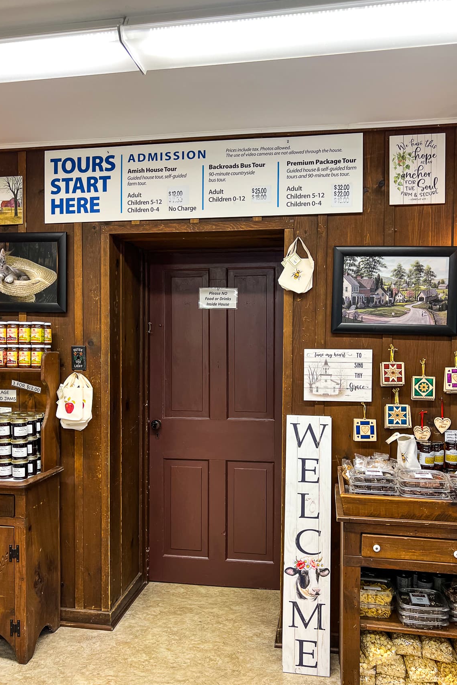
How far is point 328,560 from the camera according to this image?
2.57 meters

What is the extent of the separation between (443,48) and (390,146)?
696mm

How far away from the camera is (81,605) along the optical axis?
2.89 metres

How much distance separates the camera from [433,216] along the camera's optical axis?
261cm

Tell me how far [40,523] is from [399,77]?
263 cm

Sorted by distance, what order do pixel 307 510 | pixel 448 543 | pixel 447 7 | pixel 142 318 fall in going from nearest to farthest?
pixel 447 7
pixel 448 543
pixel 307 510
pixel 142 318

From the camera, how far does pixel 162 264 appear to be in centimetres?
335

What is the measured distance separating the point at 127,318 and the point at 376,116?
1.69 m

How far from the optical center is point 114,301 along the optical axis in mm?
2946

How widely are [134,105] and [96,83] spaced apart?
0.83ft

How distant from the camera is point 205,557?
335cm

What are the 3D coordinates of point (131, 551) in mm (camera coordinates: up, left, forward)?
(-1271, 587, 3223)

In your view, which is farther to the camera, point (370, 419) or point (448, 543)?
point (370, 419)

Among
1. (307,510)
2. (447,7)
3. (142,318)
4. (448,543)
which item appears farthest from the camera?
(142,318)

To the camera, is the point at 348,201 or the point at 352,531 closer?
the point at 352,531

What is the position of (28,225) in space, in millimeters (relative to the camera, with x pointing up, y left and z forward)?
(646, 1109, 2944)

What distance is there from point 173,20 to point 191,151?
1134 millimetres

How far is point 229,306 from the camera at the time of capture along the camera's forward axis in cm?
329

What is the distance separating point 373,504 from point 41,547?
167 centimetres

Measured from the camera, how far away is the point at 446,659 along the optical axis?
2.19 metres

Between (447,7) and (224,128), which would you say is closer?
(447,7)

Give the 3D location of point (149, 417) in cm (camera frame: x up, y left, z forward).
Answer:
(-48, 51, 340)

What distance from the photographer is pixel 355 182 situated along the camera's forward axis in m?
2.65
